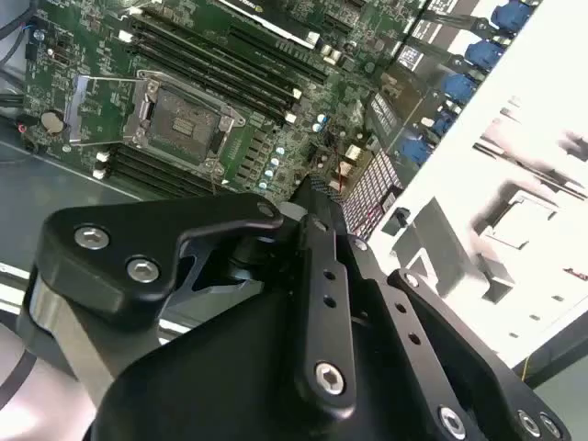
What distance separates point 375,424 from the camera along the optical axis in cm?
6.7

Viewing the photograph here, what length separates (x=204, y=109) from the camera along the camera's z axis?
332 mm

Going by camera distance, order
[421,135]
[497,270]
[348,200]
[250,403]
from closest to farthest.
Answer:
[250,403] < [421,135] < [348,200] < [497,270]

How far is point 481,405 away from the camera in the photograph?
0.290ft

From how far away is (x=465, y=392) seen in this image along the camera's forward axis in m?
0.094

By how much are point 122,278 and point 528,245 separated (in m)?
0.462

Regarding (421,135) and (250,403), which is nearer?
(250,403)

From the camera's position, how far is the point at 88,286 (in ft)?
0.222

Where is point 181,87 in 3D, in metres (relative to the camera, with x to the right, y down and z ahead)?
(-0.099, -0.116, 0.323)

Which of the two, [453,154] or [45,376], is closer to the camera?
[453,154]

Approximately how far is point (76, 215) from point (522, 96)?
375mm

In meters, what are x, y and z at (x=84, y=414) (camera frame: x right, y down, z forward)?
(-0.227, 0.215, 0.392)

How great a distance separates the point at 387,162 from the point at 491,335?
36.9cm

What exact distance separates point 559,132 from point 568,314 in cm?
27.1

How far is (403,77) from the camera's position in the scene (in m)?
0.262

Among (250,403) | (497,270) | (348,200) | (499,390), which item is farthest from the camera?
(497,270)

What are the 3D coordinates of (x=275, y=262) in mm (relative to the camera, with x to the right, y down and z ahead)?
(-5, 14, 115)

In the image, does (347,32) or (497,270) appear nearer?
(347,32)

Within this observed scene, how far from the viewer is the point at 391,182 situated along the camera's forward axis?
0.248 meters

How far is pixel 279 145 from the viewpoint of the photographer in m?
0.349

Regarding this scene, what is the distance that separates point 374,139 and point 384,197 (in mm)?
100

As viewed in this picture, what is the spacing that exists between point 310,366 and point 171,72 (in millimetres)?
315

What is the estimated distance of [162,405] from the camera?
0.181 ft
